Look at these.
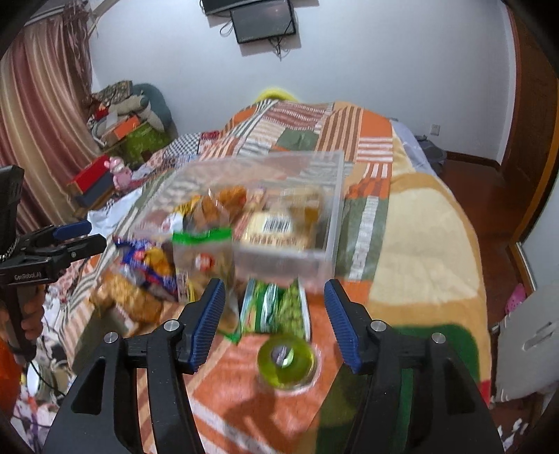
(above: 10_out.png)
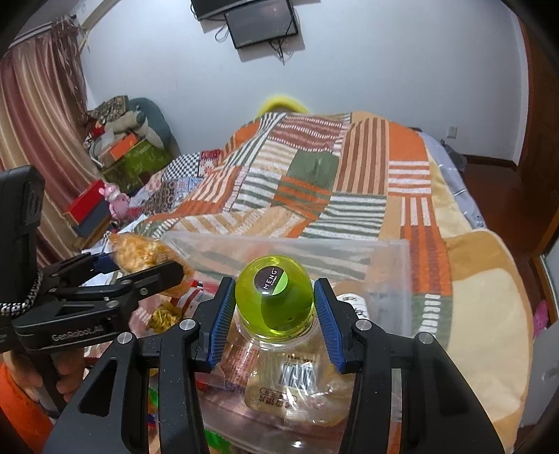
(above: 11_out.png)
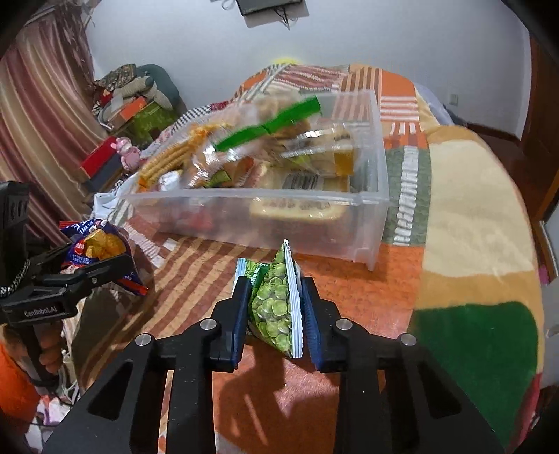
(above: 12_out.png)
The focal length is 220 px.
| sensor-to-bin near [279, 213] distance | 5 inches |
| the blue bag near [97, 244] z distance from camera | 5 inches |
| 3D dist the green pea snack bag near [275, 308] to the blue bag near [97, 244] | 6 inches |
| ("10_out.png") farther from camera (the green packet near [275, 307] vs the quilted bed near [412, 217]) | the quilted bed |
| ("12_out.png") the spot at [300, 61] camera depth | 44 inches |
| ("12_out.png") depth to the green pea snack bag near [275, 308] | 4 inches |
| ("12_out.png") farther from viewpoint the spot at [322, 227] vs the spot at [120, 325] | the spot at [120, 325] |
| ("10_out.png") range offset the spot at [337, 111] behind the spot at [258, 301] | 17 inches |
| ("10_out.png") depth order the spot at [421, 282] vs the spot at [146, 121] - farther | the spot at [146, 121] |
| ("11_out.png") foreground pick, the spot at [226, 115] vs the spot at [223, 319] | the spot at [223, 319] |
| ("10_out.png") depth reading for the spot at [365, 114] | 23 inches |
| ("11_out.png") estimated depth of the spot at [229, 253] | 11 inches |
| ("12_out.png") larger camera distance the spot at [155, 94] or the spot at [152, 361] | the spot at [155, 94] |
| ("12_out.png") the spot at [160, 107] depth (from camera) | 52 inches |
